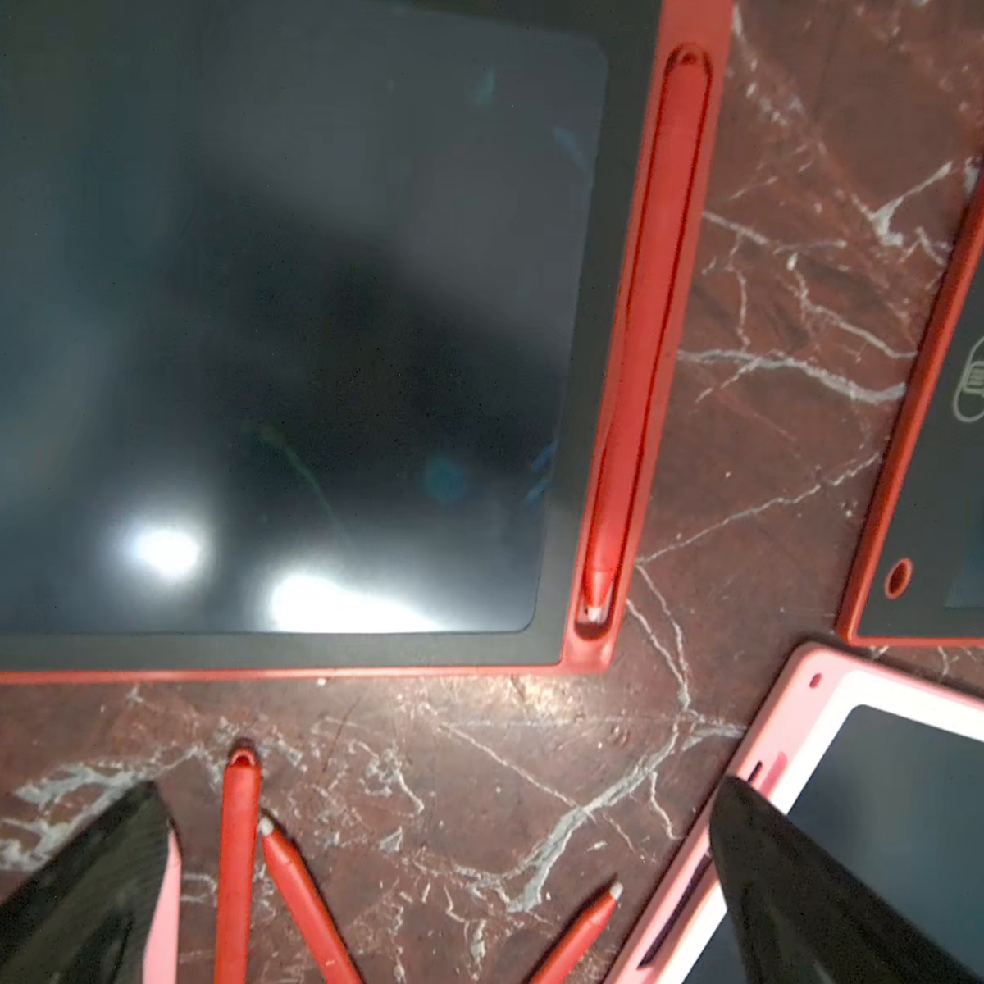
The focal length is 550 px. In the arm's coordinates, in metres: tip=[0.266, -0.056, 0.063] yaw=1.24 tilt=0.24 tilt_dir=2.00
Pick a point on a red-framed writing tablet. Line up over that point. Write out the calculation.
Red-framed writing tablet: at (129, 322)
Spot straight below the gripper: (405, 647)
Offset right in the image ≈ -0.053 m
Offset up in the image ≈ 0.075 m
Image right, in the arm's axes = (cos(yaw), sin(yaw)) = (cos(1.24), sin(1.24)) = (0.325, 0.946)
Image up, in the arm's axes = (-sin(yaw), cos(yaw)) = (-0.946, 0.325)
Move = offset right · image right + offset up · image up = -0.053 · (0.325, 0.946) + 0.075 · (-0.946, 0.325) = (-0.088, -0.026) m
Goal = tip + move = (0.266, -0.056) + (-0.088, -0.026) = (0.178, -0.082) m
Length of the move = √((-0.088)² + (-0.026)²) = 0.092 m
Lined up to begin with (within 0.02 m)? 0.092 ≥ 0.02, so no
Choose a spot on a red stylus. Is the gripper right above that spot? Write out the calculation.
Red stylus: at (641, 341)
Spot straight below the gripper: (405, 647)
Offset right in the image ≈ 0.054 m
Offset up in the image ≈ 0.069 m
Image right, in the arm's axes = (cos(yaw), sin(yaw)) = (cos(1.24), sin(1.24)) = (0.325, 0.946)
Image up, in the arm's axes = (-sin(yaw), cos(yaw)) = (-0.946, 0.325)
Move = offset right · image right + offset up · image up = 0.054 · (0.325, 0.946) + 0.069 · (-0.946, 0.325) = (-0.048, 0.074) m
Goal = tip + move = (0.266, -0.056) + (-0.048, 0.074) = (0.218, 0.018) m
Length of the move = √((-0.048)² + 0.074²) = 0.088 m
Lined up (within 0.02 m)? 0.088 ≥ 0.02, so no
